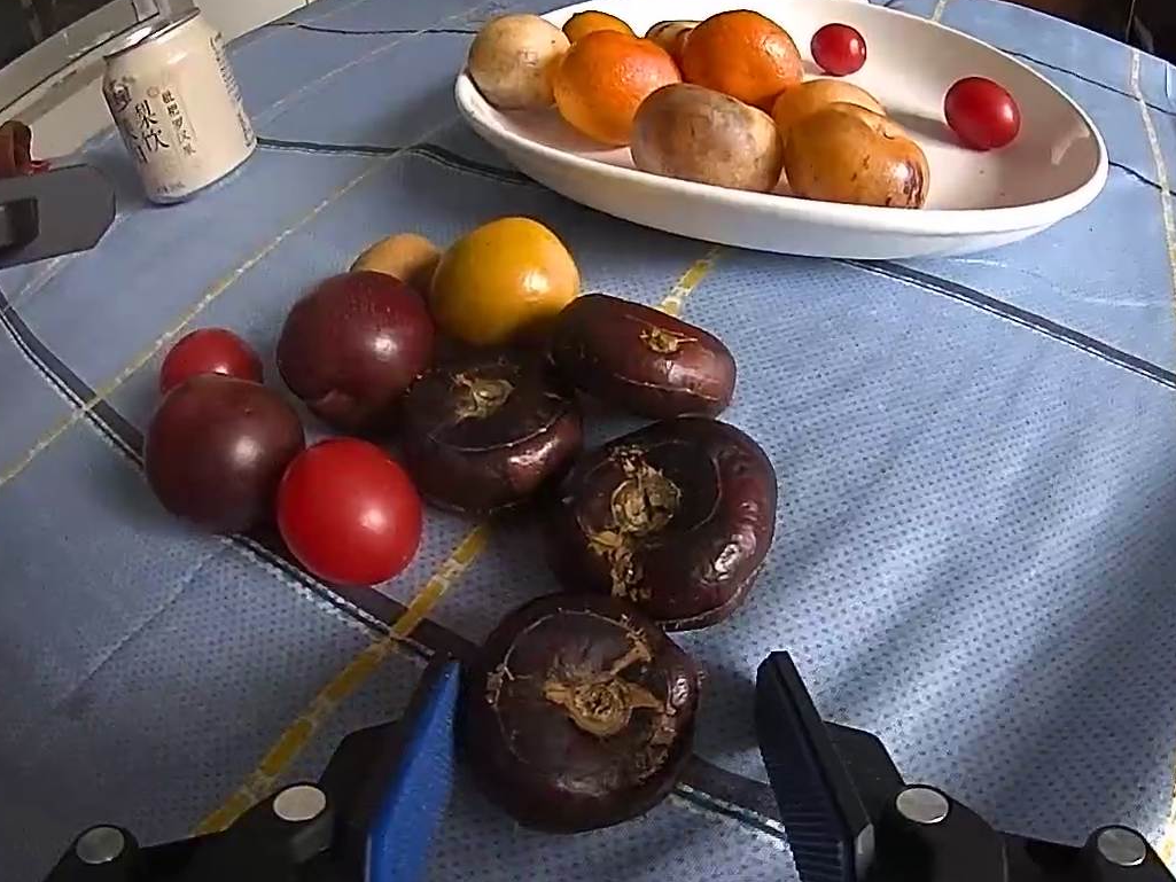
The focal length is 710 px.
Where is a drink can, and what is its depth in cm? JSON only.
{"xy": [173, 99], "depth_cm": 23.9}
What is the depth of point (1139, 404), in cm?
16.2
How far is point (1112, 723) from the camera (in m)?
0.107
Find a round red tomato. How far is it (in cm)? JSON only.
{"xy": [352, 513], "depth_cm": 12.9}
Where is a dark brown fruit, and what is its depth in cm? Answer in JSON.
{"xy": [575, 720], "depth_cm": 10.4}
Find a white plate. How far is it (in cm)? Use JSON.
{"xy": [600, 182], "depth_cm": 17.9}
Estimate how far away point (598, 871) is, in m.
0.108
